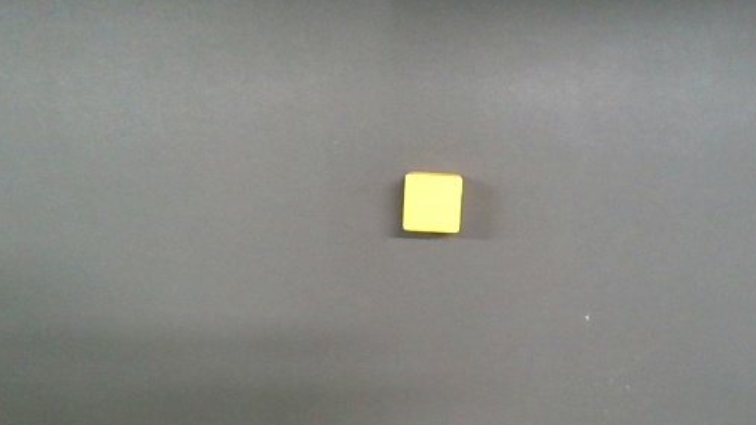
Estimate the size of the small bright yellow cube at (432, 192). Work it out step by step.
Physical span ≈ 5.3 cm
Edges: (431, 231), (434, 171)
Span in the image = sqrt((434 - 431)^2 + (231 - 171)^2) = 60 px
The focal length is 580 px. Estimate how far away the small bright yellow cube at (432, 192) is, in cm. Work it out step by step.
Distance from the camera = focal length * physical span / span in the image = 580 * 5.3 / 60 = 51.2 cm
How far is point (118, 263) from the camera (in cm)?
58.4
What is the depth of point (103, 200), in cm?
57.1
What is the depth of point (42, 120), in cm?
55.7
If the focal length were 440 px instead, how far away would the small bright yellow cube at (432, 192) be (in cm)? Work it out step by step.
Distance from the camera = focal length * physical span / span in the image = 440 * 5.3 / 60 = 38.9 cm
